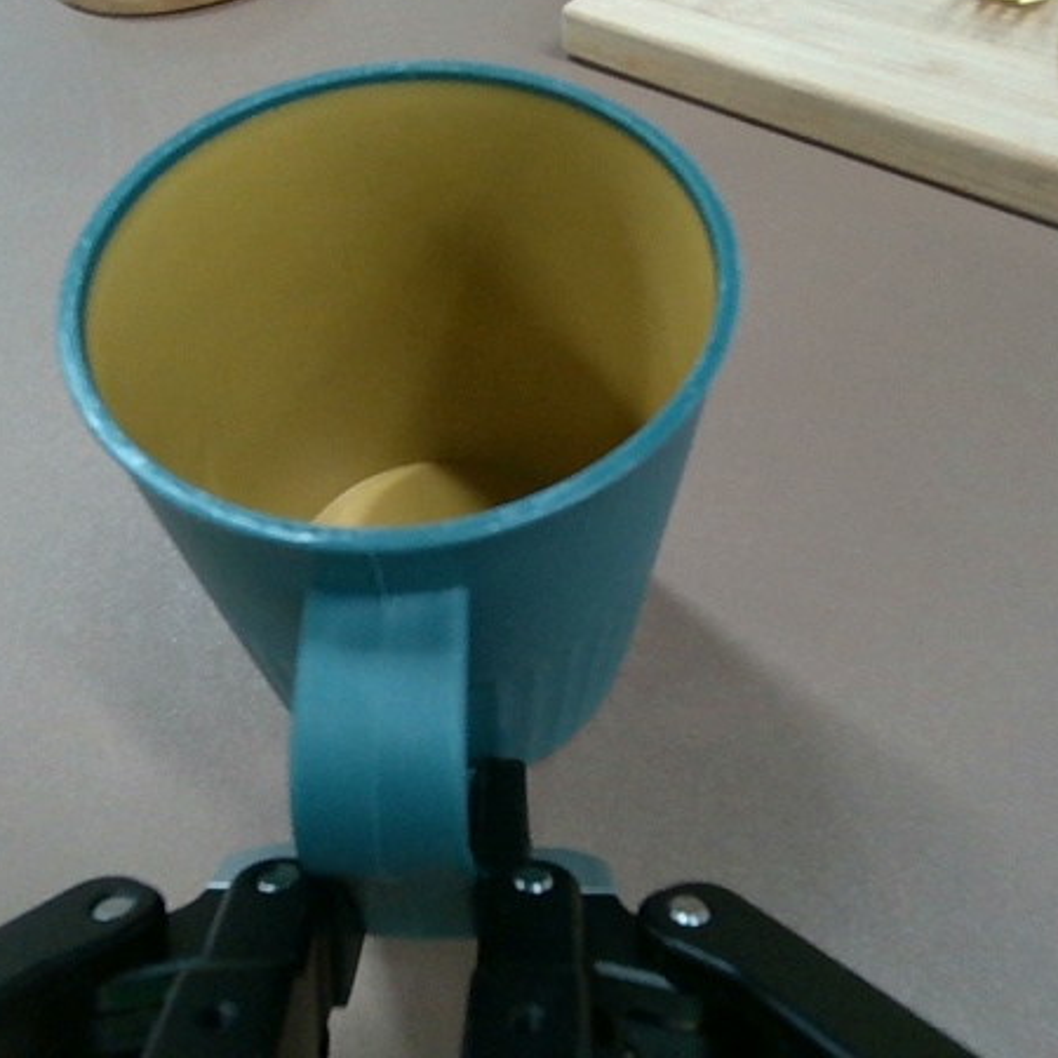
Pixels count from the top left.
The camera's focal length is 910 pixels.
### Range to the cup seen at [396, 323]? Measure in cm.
Estimated at 17.0 cm.

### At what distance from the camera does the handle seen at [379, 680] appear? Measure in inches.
3.9 in or so.

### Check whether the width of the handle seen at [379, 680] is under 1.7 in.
Yes.

